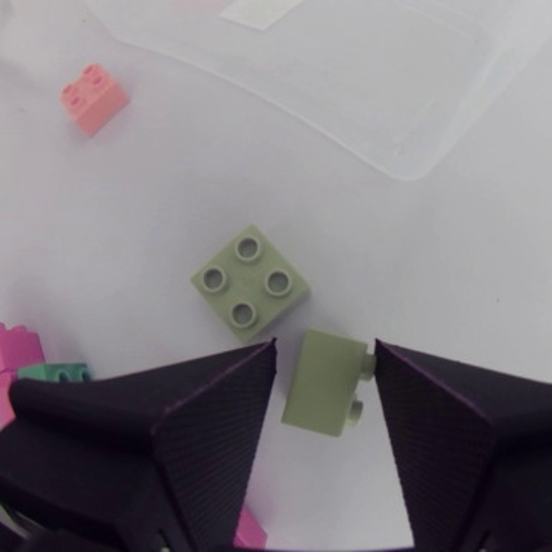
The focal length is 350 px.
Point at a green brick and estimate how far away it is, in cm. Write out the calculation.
Position in the image: (249, 284)
Endpoints: (216, 315), (281, 256)
Size in the image = √((281 − 216)² + (315 − 256)²) = 88 px
Real size ≈ 3.1 cm
Distance from the camera = focal length × real size ÷ size in the image = 350 × 3.1 ÷ 88 = 12.3 cm
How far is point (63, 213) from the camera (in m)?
0.14
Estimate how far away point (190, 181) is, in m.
0.15
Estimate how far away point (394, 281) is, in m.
0.14
